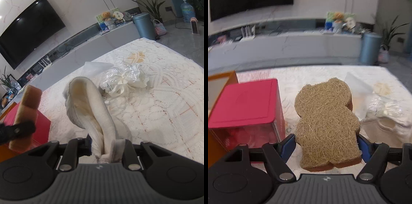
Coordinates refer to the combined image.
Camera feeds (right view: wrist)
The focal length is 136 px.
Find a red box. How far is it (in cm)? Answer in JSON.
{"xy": [248, 108], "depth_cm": 17.1}
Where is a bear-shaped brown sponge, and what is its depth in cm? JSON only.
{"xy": [326, 121], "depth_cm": 12.9}
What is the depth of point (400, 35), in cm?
189.6
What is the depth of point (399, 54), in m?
2.112
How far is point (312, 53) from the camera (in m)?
1.643
